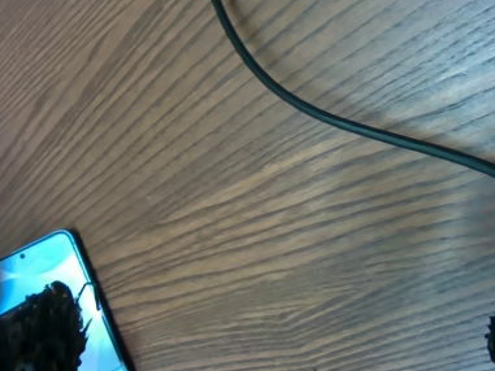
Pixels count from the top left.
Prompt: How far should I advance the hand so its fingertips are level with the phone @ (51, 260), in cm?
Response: Something like 16.9 cm.

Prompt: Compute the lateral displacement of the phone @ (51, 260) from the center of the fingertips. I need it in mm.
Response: 178 mm to the left or so.

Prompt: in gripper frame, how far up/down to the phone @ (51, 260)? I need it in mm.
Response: Move 122 mm down.

